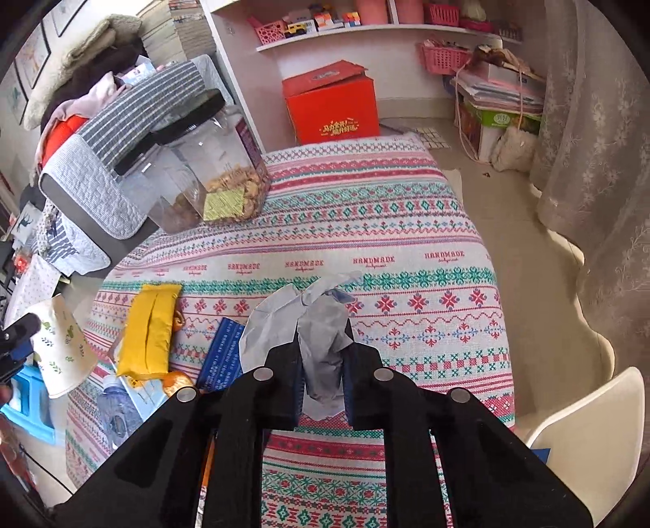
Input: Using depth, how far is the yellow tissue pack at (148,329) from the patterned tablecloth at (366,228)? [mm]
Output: 254 millimeters
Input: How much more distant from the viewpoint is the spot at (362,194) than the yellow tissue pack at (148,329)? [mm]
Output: 88 millimeters
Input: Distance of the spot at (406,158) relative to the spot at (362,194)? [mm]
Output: 100 millimeters
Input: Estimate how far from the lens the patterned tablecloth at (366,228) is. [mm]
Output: 258 millimeters
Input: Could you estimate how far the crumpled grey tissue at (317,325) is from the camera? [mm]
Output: 88 millimeters
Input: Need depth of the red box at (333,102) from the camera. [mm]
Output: 599 millimeters
